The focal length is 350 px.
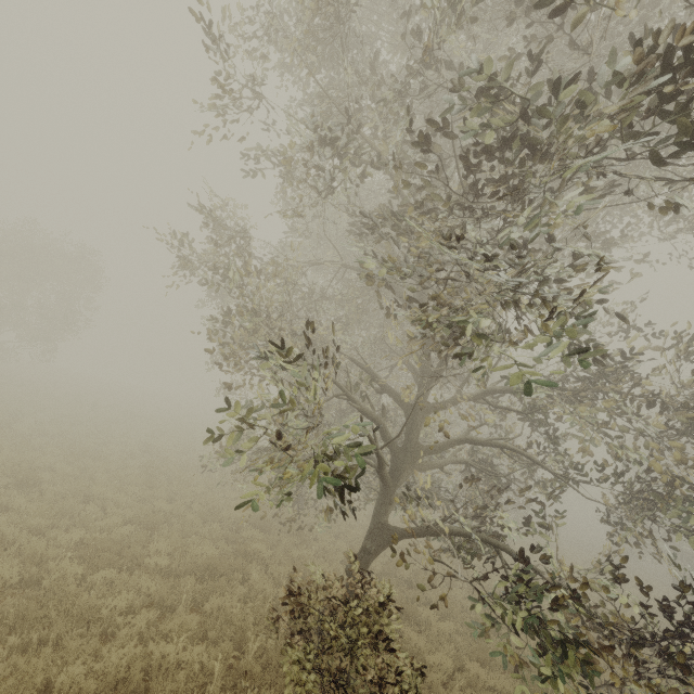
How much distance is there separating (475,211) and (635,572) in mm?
34655

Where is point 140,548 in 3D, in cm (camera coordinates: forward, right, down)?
(860, -512, 499)

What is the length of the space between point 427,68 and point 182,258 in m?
7.68

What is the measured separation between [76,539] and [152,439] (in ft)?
43.6

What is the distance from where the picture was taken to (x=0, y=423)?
14852mm

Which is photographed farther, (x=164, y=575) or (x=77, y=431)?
(x=77, y=431)

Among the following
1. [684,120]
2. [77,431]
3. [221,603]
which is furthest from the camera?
[77,431]

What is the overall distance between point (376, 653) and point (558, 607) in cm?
259

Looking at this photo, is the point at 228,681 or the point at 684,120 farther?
the point at 228,681

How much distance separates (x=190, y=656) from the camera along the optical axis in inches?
215

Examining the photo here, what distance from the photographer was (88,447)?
15906mm

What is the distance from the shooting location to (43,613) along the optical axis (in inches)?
238

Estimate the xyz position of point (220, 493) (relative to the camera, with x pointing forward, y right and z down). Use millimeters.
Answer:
(14633, -5327, 6196)

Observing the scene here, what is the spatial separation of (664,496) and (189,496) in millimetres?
13914

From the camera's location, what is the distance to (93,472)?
1258 cm

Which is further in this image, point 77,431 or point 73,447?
point 77,431

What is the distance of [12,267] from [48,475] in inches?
716

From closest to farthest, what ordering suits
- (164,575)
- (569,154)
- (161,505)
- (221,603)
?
(569,154) → (221,603) → (164,575) → (161,505)

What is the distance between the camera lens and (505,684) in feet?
24.1

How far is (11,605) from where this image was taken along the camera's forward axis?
5.65 m

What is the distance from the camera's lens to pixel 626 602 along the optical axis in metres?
4.88

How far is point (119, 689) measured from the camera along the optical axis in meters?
4.91
